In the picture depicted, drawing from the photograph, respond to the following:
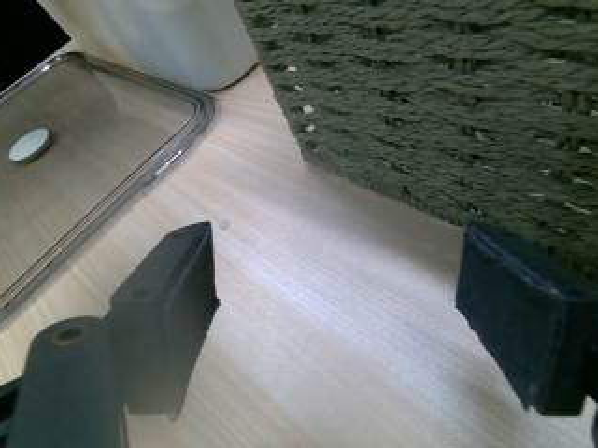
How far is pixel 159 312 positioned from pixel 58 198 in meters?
0.24

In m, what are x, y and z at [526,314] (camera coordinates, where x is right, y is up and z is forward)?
(0.041, -0.016, 0.072)

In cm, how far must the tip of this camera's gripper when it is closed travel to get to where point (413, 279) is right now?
5.3

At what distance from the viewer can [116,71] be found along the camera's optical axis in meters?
0.36

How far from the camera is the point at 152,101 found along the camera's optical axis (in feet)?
1.00

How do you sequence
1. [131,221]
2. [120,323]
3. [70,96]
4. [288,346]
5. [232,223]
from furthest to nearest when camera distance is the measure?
[70,96]
[131,221]
[232,223]
[288,346]
[120,323]

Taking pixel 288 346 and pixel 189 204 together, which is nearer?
pixel 288 346

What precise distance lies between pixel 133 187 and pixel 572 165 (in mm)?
222

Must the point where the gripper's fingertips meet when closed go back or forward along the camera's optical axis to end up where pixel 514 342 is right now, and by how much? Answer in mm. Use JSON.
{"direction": "back", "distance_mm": 36}

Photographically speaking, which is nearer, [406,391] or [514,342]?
[514,342]

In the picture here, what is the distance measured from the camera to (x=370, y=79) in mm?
131

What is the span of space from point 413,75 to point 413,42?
1.1cm

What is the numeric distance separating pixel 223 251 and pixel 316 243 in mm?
47

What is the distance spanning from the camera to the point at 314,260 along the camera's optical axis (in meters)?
0.17

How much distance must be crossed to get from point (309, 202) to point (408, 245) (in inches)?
2.10

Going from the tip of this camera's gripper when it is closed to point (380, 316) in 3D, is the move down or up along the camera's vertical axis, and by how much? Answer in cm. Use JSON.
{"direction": "down", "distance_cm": 2.7}

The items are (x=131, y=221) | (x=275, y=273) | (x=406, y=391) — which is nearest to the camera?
(x=406, y=391)

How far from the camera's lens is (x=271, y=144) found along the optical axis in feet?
0.74

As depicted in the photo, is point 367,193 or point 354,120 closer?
point 354,120

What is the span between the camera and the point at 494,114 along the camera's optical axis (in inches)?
4.29

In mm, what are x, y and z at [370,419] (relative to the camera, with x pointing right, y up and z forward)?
(23, -62, 128)

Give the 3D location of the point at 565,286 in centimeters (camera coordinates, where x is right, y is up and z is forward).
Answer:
(4.4, -1.0, 6.7)

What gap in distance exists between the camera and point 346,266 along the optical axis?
165 mm

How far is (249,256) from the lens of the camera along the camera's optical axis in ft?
0.61

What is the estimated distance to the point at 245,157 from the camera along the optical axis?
0.23 metres

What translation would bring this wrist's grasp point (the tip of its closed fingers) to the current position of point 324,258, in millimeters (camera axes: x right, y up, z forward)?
(1, -8, 58)

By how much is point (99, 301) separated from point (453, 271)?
16.6 cm
